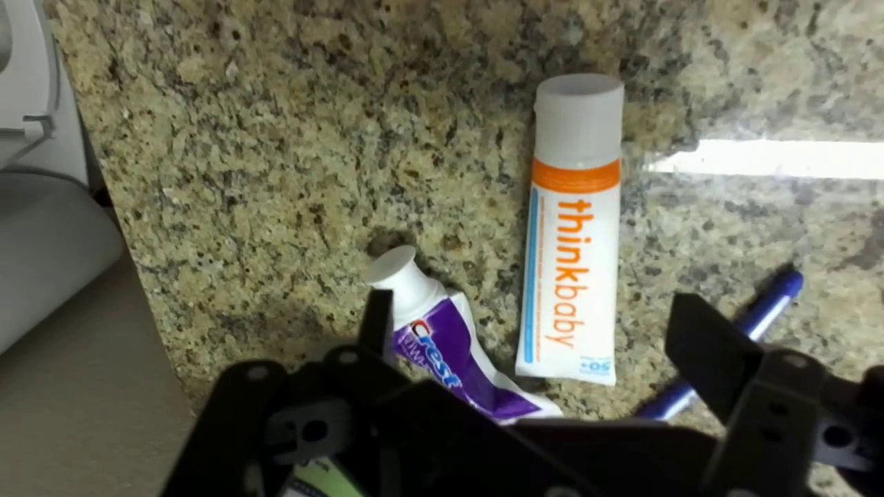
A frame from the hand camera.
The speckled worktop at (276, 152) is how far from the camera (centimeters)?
27.6 centimeters
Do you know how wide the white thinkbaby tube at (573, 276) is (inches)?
1.6 inches
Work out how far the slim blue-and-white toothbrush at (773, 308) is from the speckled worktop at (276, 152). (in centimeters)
25.8 centimeters
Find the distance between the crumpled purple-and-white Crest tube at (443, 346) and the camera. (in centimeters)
26.2 centimeters
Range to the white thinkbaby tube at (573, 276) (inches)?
9.2 inches
